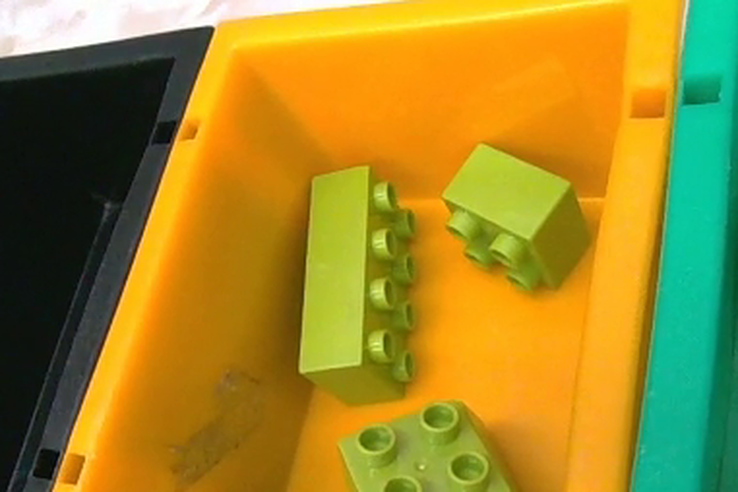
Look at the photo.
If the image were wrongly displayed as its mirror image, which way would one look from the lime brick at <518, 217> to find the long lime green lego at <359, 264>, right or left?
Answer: Right.
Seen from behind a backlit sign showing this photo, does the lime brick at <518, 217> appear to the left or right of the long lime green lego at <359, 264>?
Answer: Left.
